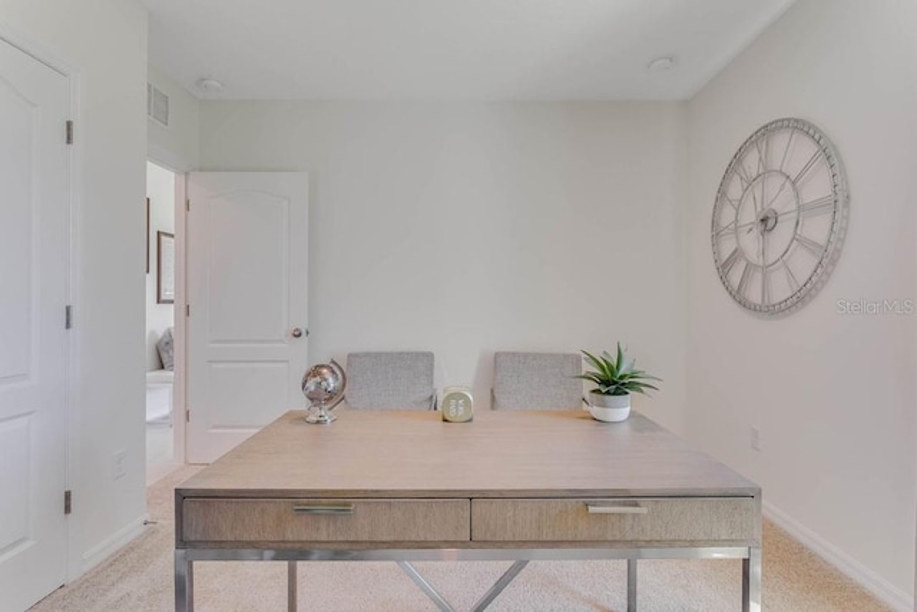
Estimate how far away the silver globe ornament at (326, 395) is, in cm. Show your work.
Edge pixels: (331, 359), (331, 422)
Real span ≈ 22.8 cm
Span in pixels = 422 - 359 = 63 px
Focal length ≈ 460 px
Distance = focal length · real span / span in pixels = 460 · 22.8 / 63 = 166.5 cm
